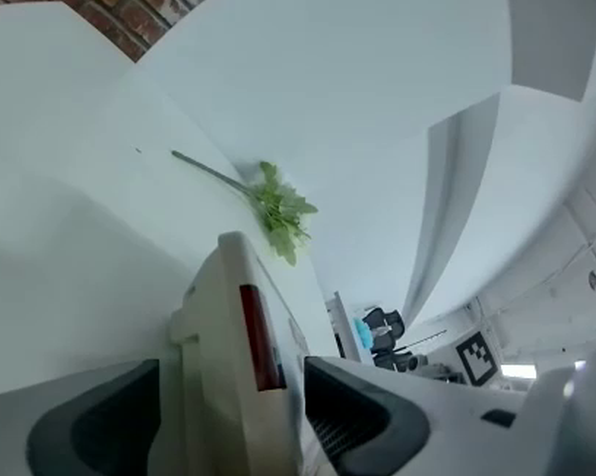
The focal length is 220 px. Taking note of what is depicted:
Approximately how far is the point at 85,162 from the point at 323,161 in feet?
1.413

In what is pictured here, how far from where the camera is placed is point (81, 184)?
8.8 cm

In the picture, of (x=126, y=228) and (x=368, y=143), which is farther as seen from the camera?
(x=368, y=143)

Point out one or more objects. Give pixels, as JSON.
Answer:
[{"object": "red strip", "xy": [256, 333]}]

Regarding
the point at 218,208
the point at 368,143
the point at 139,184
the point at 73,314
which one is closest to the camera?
the point at 73,314

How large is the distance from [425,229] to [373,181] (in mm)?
642

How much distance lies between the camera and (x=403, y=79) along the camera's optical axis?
37.3 centimetres

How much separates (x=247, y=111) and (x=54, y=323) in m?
0.375

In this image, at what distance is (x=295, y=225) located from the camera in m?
0.397

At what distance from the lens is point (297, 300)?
1.242ft

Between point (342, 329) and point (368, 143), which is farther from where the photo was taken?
point (342, 329)

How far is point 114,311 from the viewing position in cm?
8.1

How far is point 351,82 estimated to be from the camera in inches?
13.88

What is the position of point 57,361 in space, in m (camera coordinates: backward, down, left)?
(-0.044, 0.048, 0.089)

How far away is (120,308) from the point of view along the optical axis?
85 millimetres

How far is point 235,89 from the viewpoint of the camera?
30.0cm

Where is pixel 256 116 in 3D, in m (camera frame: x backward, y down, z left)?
(-0.345, -0.206, 0.061)
